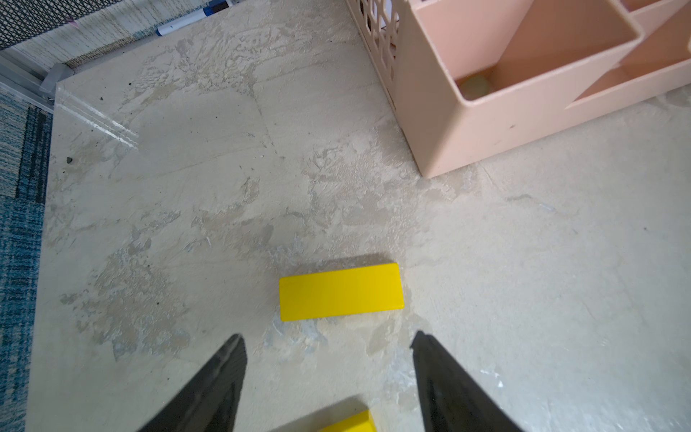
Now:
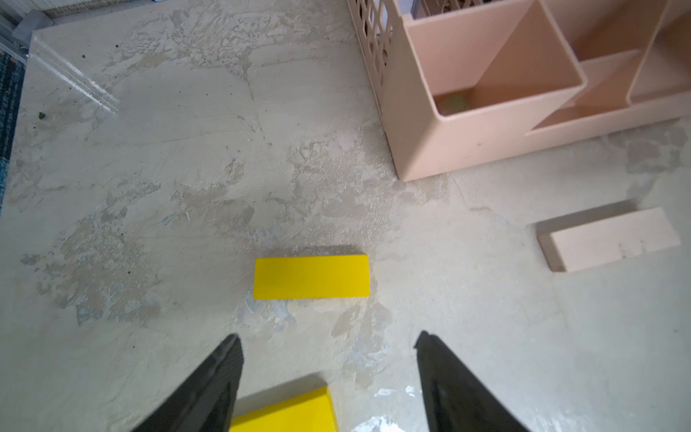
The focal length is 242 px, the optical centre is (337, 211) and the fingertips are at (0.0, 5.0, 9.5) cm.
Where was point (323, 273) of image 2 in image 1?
[351, 287]
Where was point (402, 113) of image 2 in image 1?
[420, 105]
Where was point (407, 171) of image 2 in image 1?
[431, 166]
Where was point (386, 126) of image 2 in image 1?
[402, 122]
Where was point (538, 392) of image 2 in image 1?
[618, 405]
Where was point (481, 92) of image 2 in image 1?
[504, 69]
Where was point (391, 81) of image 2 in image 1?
[403, 73]
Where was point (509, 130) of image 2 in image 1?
[547, 105]
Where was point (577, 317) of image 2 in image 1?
[656, 311]
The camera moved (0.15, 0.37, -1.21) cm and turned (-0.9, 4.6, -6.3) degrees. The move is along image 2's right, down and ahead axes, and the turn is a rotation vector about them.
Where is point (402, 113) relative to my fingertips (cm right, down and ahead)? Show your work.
Match in image 1: (420, 105)
Lens distortion: small
Without the rotation = (420, 105) rotated by (0.9, -4.6, 6.3) degrees = (410, 112)
Disparity in x = 410 − 402 = 8 px, too small to triangulate
Depth ≈ 17.5 cm
Right of the camera ≈ 4.7 cm
Down from the camera ≈ -6.6 cm
Offset = (right, down, depth) − fingertips = (4.7, -6.6, 17.5) − (0.0, 5.0, 9.5) = (4.7, -11.6, 8.0) cm
If I closed now, would that point be between the fingertips? no
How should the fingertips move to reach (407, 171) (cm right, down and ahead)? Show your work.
Match in image 1: (431, 166)
Lens distortion: small
Without the rotation = (431, 166) rotated by (0.9, -4.6, 6.3) degrees = (414, 173)
Disparity in x = 414 − 407 = 7 px, too small to triangulate
Depth ≈ 19.2 cm
Right of the camera ≈ 5.6 cm
Down from the camera ≈ -3.0 cm
Offset = (right, down, depth) − fingertips = (5.6, -3.0, 19.2) − (0.0, 5.0, 9.5) = (5.6, -8.0, 9.7) cm
If I closed now, would that point be between the fingertips? no
